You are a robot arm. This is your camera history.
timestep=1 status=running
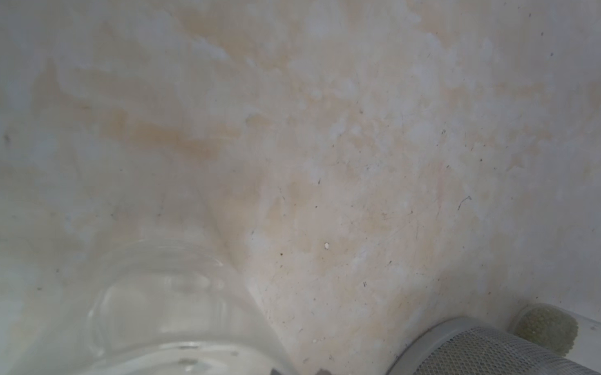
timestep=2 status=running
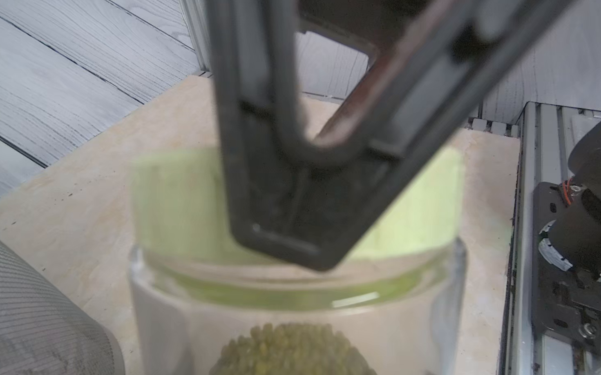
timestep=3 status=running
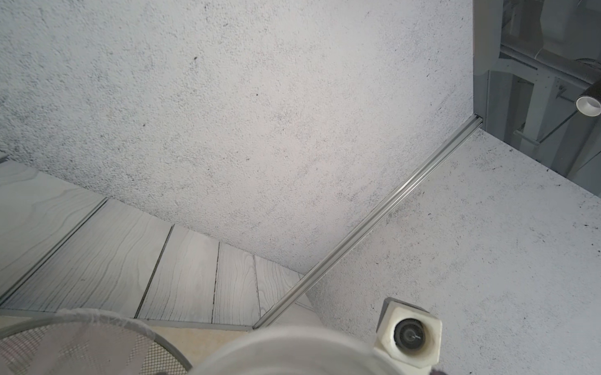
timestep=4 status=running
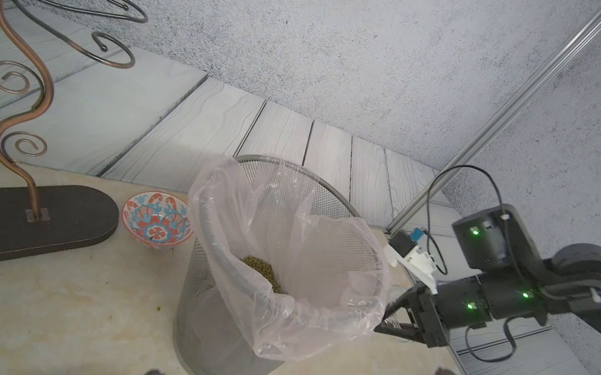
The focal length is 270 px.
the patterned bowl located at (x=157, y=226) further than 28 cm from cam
Yes.
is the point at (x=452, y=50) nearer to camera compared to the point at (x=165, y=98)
No.
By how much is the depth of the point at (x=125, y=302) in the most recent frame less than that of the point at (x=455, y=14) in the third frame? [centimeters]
19.3 cm.
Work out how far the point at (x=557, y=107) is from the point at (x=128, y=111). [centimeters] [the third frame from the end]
82.4 cm.
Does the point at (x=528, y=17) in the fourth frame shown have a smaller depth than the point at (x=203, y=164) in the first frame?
No.
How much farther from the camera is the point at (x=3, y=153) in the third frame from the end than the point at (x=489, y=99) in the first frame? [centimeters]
19.8 cm.
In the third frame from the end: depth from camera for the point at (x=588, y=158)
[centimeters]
23.6 cm.
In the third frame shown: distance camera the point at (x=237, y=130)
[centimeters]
49.7 cm.
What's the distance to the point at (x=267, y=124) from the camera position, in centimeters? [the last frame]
62.1 cm.
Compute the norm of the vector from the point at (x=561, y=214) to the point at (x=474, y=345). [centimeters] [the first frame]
20.2 cm.
